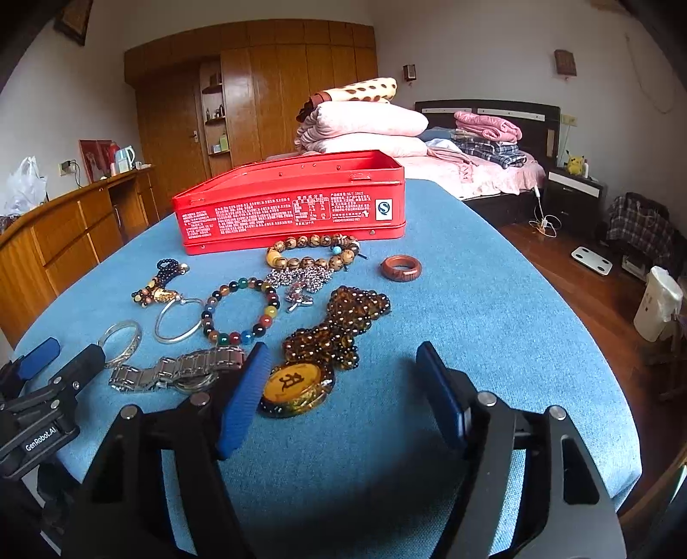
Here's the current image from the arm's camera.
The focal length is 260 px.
the blue tablecloth @ [472, 323] ↔ the open red tin @ [292, 211] distance - 179 mm
the blue tablecloth @ [472, 323] observed depth - 140 mm
the round yellow pendant @ [296, 385] depth (from camera) - 109 mm
farther object (the bed @ [494, 172] | the open red tin @ [292, 211]) - the bed
nearer of pixel [421, 77] and pixel [134, 204] - pixel [134, 204]
